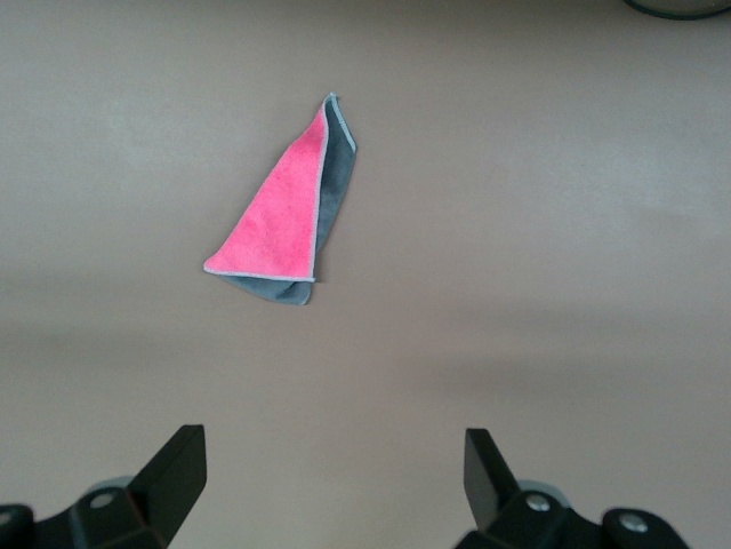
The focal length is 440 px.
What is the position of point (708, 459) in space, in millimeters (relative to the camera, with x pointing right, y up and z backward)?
(483, -259, -622)

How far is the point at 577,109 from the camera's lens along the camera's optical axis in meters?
0.540

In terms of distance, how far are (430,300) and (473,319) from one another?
6.4cm

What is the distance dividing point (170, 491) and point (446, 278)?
0.477 m

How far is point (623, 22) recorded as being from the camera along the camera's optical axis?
0.525 meters

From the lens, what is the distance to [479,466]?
0.421ft

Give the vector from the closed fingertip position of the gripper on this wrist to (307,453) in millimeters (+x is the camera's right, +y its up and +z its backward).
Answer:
(-72, -183, -441)

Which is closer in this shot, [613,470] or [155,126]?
[155,126]

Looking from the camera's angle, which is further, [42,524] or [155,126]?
[155,126]

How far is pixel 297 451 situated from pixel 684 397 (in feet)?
1.770

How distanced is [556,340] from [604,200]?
0.190m

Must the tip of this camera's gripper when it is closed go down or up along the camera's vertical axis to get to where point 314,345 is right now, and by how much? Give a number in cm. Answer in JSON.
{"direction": "down", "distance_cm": 3.2}

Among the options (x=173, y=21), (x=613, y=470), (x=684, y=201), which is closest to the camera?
(x=173, y=21)

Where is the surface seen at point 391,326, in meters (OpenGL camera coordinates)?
(0.030, -0.066, -0.579)

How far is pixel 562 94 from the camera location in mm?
536

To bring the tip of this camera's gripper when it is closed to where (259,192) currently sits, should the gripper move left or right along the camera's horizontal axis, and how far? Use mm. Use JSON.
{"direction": "left", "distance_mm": 119}

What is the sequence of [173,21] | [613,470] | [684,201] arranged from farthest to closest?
[613,470], [684,201], [173,21]

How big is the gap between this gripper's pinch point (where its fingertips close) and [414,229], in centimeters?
41.9

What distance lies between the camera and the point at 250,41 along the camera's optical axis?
20.40 inches

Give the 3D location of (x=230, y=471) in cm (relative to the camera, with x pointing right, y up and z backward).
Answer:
(-19.1, -27.0, -60.7)

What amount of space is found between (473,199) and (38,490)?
27.76 inches

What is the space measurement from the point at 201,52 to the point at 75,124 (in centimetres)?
17.5

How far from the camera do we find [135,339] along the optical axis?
0.572m

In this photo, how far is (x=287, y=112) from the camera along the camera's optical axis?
53.3cm

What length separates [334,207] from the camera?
548mm

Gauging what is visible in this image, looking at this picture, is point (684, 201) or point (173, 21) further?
point (684, 201)

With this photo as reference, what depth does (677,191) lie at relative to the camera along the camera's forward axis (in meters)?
0.558
